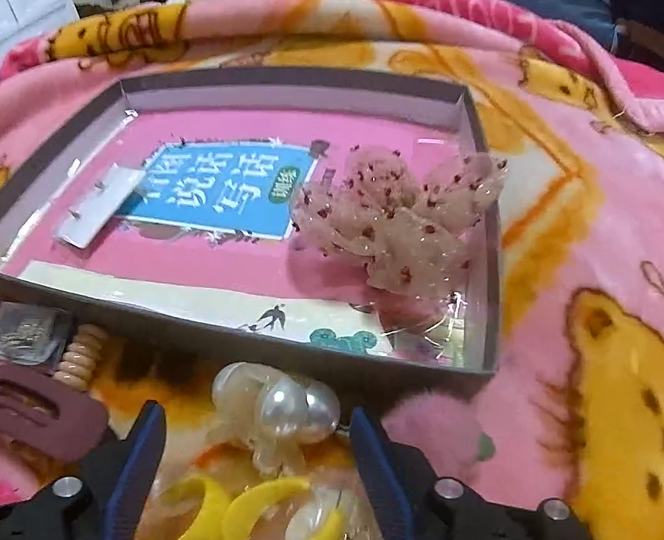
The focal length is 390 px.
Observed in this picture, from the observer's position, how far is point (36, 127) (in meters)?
0.34

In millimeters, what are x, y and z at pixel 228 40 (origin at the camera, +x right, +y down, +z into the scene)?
(-111, -286, 411)

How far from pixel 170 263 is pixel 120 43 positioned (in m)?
0.38

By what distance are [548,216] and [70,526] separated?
271 mm

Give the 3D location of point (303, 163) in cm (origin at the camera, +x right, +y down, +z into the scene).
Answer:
(-1.6, -6.8, 24.4)

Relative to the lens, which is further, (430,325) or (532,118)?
(532,118)

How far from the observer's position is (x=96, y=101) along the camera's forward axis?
0.913 ft

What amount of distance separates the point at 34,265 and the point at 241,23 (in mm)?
349

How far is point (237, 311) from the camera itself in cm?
17.7

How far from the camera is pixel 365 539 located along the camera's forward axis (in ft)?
0.31

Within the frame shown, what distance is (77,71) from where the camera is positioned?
1.215 ft

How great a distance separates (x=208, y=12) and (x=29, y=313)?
0.39m

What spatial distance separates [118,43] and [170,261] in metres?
0.38

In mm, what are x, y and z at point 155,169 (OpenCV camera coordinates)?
(-121, -74, 252)

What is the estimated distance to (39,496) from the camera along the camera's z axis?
0.05 m

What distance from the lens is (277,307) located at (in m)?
0.18

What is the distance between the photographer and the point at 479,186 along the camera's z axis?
0.537 feet

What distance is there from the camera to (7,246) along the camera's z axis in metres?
0.21

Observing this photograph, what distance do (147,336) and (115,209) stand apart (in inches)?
3.91

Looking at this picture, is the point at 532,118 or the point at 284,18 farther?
the point at 284,18

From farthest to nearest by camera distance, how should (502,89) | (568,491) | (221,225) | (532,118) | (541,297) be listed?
(502,89)
(532,118)
(221,225)
(541,297)
(568,491)

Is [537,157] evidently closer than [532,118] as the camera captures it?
Yes

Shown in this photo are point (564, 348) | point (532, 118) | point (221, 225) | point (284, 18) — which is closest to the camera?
point (564, 348)
